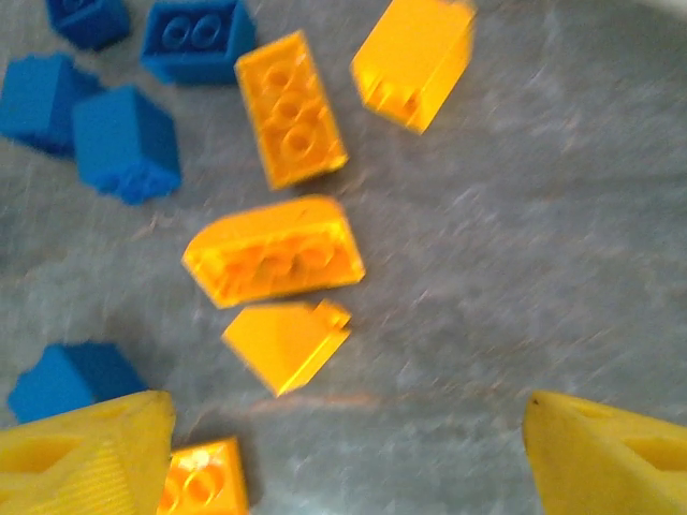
### Does the blue brick at (194, 43) fall inside the right half of the frame?
A. yes B. no
B

### Suppose the blue brick at (194, 43) gets flicked horizontally so it crosses the whole picture before leaving. Does it go right or left?
A. left B. right
B

